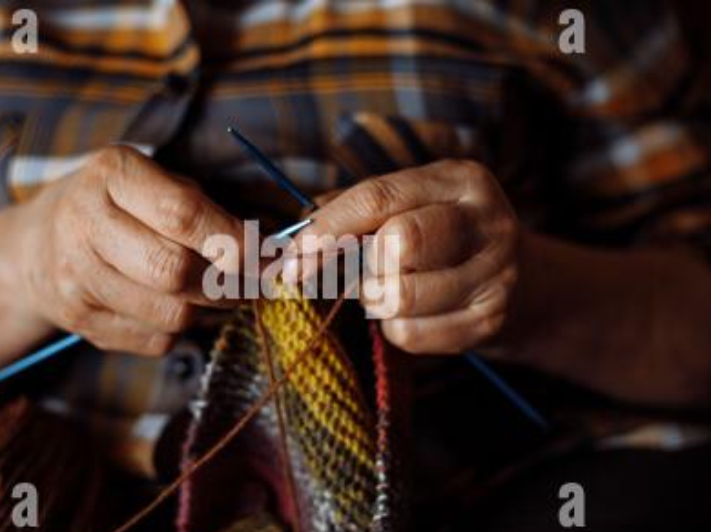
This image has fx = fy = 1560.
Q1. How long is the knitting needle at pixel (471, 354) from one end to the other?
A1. 9.5 inches

